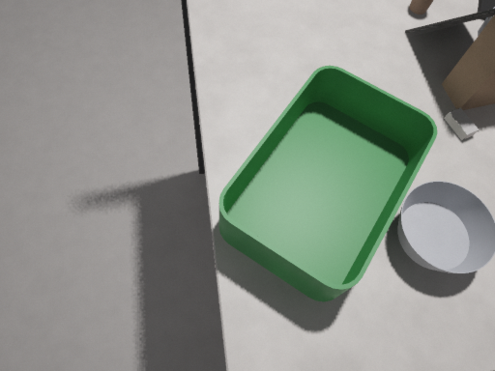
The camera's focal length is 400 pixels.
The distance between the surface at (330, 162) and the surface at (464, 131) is 21.2 centimeters.
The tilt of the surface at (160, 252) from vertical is 90°.
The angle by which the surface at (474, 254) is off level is 71°.
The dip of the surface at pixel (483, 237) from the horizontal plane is 73°.
